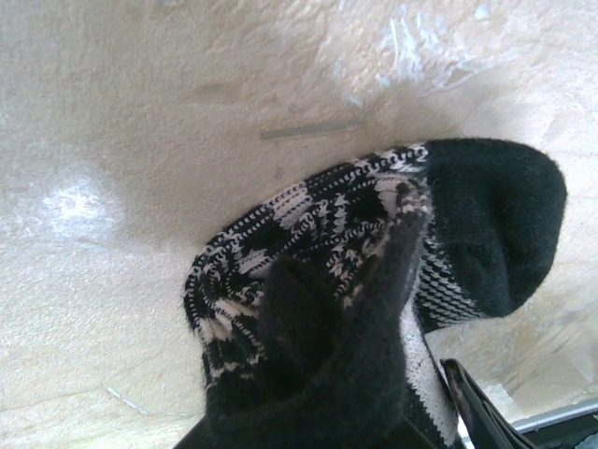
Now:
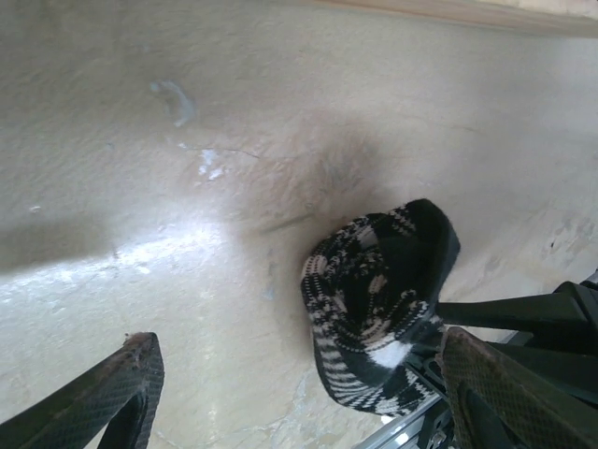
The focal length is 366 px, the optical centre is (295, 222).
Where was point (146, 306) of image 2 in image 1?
[68, 215]
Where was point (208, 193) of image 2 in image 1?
[160, 37]
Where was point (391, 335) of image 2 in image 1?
moved
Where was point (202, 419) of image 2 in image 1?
[174, 384]
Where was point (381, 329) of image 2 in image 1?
moved
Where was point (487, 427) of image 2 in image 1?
on the gripper
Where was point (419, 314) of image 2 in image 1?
moved
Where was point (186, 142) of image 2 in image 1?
out of view
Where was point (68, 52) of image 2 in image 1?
out of view
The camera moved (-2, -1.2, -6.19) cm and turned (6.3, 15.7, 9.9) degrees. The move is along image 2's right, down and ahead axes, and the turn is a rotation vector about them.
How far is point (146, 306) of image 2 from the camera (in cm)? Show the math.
Match in image 1: (68, 215)
Lens distortion: small
Without the rotation = (68, 215) rotated by (-6.3, -15.7, -9.9) degrees = (-101, 319)
Disparity in x = -101 − 146 = -247 px
Pixels from centre = -101 − 295 = -396 px
Depth = (focal length × move right − pixels from centre × move ahead) / disparity = (366 × (-2) − (-396) × (-6.19)) / (-247) = (-732 − 2451.24) / (-247) = -3183.24 / (-247) = 12.9 cm
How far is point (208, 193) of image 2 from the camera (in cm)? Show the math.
Match in image 1: (160, 37)
Lens distortion: small
Without the rotation = (160, 37) rotated by (-6.3, -15.7, -9.9) degrees = (8, 97)
Disparity in x = 8 − 208 = -200 px
Pixels from centre = 8 − 295 = -287 px
Depth = (focal length × move right − pixels from centre × move ahead) / disparity = (366 × (-2) − (-287) × (-6.19)) / (-200) = (-732 − 1776.53) / (-200) = -2508.53 / (-200) = 12.5 cm
